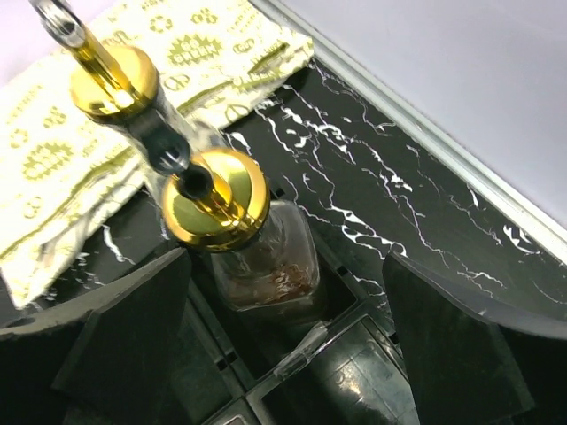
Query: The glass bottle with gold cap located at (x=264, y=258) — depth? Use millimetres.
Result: I'd estimate 161mm.
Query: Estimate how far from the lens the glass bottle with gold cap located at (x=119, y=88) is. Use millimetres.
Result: That's 131mm.
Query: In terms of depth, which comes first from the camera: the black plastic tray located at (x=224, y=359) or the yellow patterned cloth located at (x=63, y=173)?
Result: The black plastic tray.
